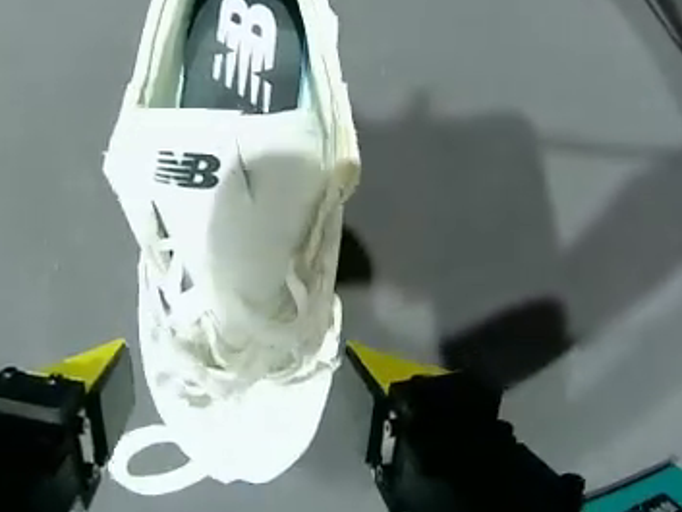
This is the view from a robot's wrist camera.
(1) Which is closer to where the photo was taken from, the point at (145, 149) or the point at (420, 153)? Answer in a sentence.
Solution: The point at (145, 149) is nearer.
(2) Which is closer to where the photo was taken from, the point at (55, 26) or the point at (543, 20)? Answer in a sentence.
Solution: The point at (55, 26) is nearer.
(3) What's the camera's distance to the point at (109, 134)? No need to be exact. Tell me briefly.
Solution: Somewhere near 208 mm.
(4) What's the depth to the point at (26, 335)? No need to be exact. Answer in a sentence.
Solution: That's 217 mm.
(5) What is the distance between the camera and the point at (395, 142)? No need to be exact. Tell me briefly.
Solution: 234 mm.
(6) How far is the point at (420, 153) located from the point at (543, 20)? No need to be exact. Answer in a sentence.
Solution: I get 151 mm.
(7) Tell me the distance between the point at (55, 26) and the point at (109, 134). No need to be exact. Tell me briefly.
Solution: Approximately 94 mm.
